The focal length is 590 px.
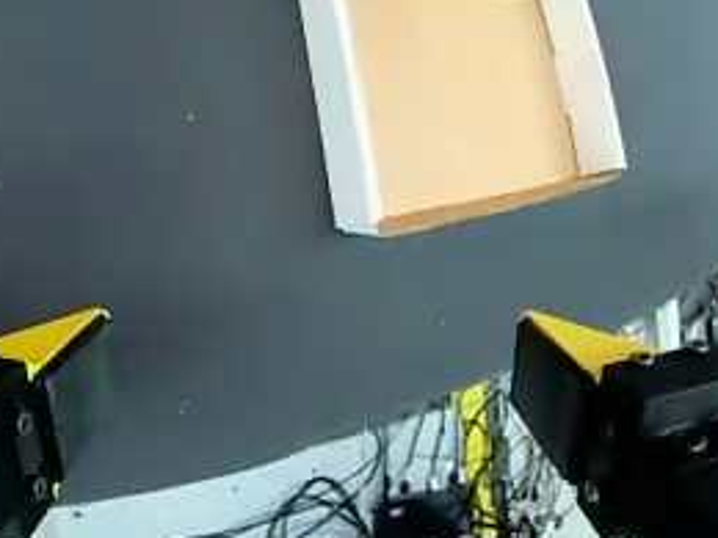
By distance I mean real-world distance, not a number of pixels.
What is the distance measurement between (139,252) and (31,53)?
4.27 inches

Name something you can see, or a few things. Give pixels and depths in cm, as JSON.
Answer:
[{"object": "box", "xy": [454, 100], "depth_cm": 33.7}]

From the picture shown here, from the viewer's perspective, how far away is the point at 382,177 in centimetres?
31.6

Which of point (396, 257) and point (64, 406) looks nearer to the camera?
point (64, 406)

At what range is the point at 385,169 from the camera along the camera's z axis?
31.6 centimetres

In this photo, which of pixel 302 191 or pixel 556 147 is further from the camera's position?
pixel 556 147

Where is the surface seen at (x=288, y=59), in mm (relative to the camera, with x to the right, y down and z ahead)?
(-37, -109, 290)

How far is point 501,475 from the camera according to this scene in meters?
1.34

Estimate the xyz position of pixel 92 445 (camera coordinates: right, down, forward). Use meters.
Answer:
(-0.124, 0.093, 0.256)

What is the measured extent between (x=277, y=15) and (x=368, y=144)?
92 millimetres

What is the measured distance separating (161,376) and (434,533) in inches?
41.16

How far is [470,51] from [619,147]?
0.12 metres

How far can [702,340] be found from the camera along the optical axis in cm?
165.3

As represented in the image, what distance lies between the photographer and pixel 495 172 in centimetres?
35.3

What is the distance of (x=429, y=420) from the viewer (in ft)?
3.74

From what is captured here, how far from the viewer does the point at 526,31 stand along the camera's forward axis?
1.201ft

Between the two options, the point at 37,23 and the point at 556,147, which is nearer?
the point at 37,23

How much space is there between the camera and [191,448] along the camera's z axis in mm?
277
